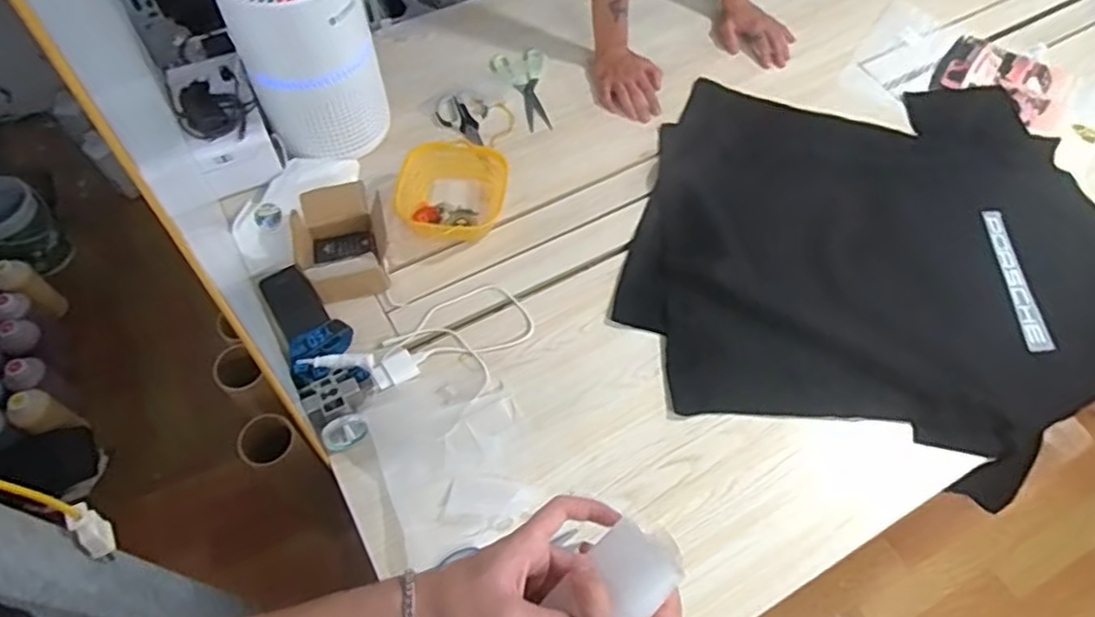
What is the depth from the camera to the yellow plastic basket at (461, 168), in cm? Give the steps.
Edges: (393, 191), (506, 191)
Actual size across the line of sight ≈ 17.6 cm
Size in pixels = 506 − 393 = 113 px
Focal length ≈ 680 px
Distance from the camera = focal length × actual size ÷ size in pixels = 680 × 17.6 ÷ 113 = 105.9 cm
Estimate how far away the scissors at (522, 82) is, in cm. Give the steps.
Edges: (517, 57), (531, 133)
Actual size across the line of sight ≈ 13.4 cm
Size in pixels = √((531 − 517)² + (133 − 57)²) = 77 px
Distance from the camera = focal length × actual size ÷ size in pixels = 680 × 13.4 ÷ 77 = 118.3 cm
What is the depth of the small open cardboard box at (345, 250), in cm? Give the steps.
Edges: (329, 186), (349, 300)
Actual size across the line of sight ≈ 16.5 cm
Size in pixels = √((349 − 329)² + (300 − 186)²) = 116 px
Distance from the camera = focal length × actual size ÷ size in pixels = 680 × 16.5 ÷ 116 = 96.7 cm
